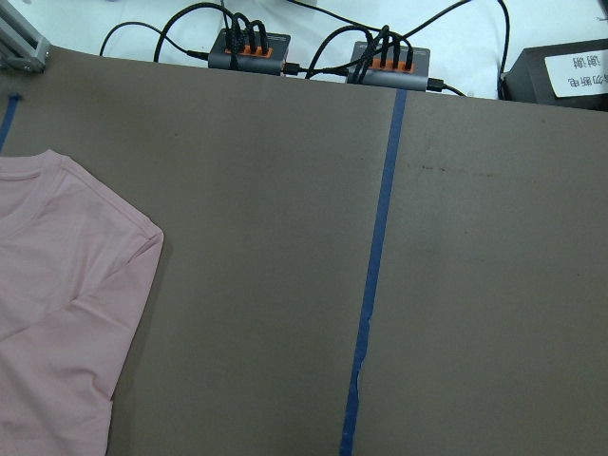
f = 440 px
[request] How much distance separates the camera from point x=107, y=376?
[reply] The estimated depth of point x=107, y=376 from the camera is 39.0 cm.
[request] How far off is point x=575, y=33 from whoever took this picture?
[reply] The range from the camera to point x=575, y=33 is 54.3 cm.
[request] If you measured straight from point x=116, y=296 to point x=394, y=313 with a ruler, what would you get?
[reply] A straight line from point x=116, y=296 to point x=394, y=313 would be 25.4 cm long.
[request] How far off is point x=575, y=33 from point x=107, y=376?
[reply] The direct distance between point x=107, y=376 and point x=575, y=33 works out to 65.1 cm.
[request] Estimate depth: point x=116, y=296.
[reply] Measured from the camera, point x=116, y=296 is 40.7 cm away.
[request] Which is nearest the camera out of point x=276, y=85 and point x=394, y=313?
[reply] When point x=276, y=85 and point x=394, y=313 are compared by distance to the camera, the closer is point x=394, y=313.
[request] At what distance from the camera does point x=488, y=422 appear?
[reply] From the viewpoint of this photo, point x=488, y=422 is 35.7 cm away.
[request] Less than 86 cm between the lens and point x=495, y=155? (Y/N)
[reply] Y
